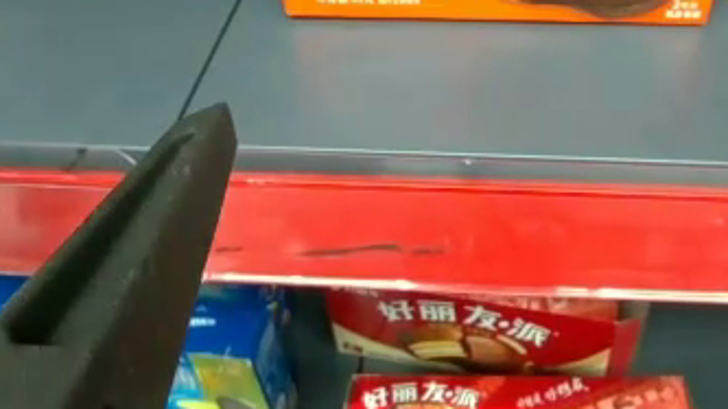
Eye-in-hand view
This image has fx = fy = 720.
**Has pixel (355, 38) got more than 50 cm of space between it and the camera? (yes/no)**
No

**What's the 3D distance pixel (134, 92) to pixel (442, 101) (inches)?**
4.5 in

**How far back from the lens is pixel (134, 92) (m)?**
0.279 m

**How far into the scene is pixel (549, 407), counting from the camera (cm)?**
50.1 cm

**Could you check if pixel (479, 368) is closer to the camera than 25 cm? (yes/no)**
No

